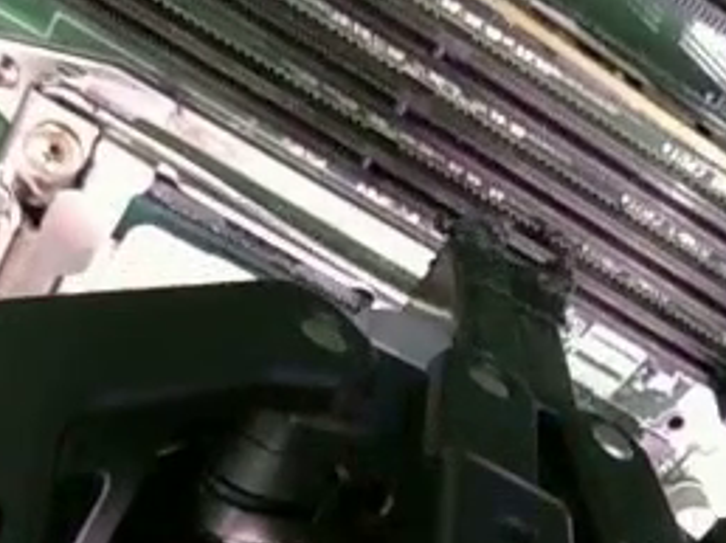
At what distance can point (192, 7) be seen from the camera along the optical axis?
6.45 inches

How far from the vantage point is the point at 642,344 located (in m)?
0.183

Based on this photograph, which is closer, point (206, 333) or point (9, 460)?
point (9, 460)

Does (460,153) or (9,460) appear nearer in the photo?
(9,460)

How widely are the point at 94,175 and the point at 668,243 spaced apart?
90 mm

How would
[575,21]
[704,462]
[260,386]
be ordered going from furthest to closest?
[704,462] → [575,21] → [260,386]

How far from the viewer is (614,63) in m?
0.164

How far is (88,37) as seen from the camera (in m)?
0.170

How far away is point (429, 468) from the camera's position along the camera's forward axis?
0.096m

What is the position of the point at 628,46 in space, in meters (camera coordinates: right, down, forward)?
(0.039, -0.032, 0.164)

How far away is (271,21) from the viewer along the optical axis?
16.4cm

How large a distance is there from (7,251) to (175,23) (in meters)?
0.047

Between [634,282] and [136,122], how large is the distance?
0.082 m

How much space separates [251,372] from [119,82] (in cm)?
8.4

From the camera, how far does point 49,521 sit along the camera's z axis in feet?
0.248

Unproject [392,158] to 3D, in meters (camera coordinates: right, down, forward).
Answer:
(0.005, -0.017, 0.172)

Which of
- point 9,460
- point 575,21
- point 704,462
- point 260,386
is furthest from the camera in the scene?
point 704,462

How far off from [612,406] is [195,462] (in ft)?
0.348

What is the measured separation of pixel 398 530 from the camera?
95 millimetres

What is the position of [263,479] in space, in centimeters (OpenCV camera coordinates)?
(-0.9, 2.0, 10.6)

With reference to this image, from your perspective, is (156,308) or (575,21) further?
(575,21)

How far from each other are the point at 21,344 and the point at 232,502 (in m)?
0.027

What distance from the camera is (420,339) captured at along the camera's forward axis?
13.1 centimetres
